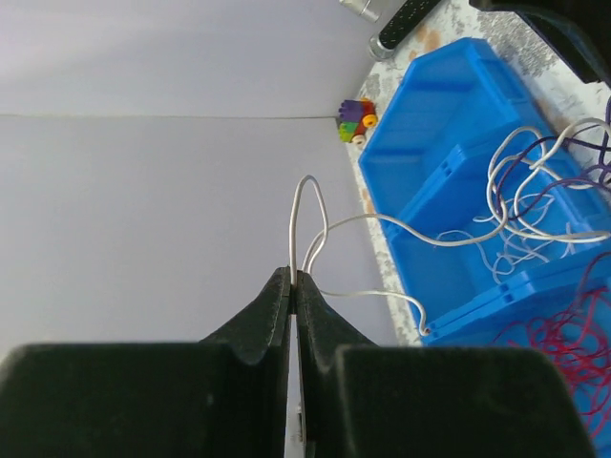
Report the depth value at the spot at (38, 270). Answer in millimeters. 688 millimeters
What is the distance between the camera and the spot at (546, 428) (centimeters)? 2.9 centimeters
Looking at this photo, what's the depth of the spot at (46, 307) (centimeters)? 66.8 centimeters
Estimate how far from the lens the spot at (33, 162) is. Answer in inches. 30.0 inches
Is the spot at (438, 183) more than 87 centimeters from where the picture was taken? No
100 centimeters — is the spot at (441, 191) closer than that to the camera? Yes
